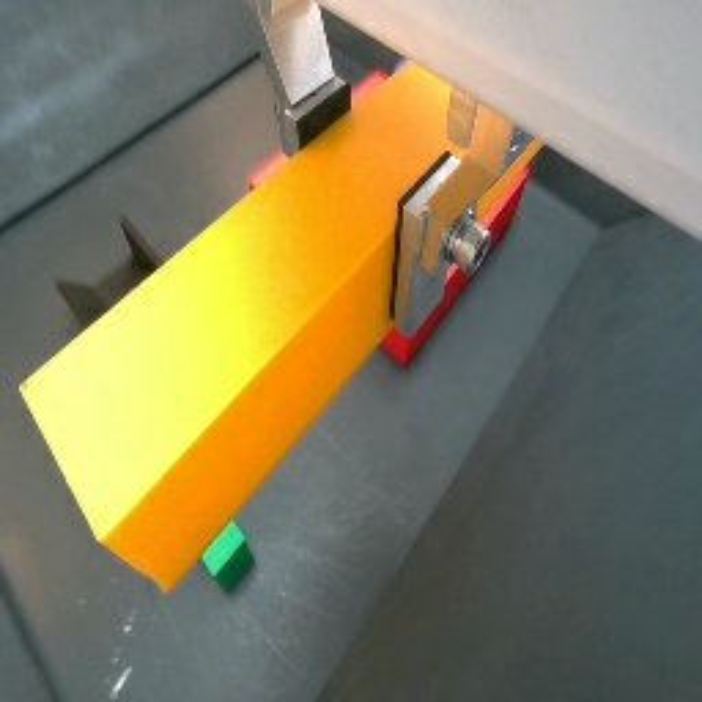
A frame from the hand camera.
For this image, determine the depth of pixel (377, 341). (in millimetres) about 151 mm
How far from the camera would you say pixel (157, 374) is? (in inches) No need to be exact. about 4 in
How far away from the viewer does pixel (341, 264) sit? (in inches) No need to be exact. about 5 in
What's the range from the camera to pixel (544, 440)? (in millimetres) about 346 mm
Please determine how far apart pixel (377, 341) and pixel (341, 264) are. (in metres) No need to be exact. about 0.04 m
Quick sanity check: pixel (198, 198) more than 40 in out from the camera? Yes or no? no
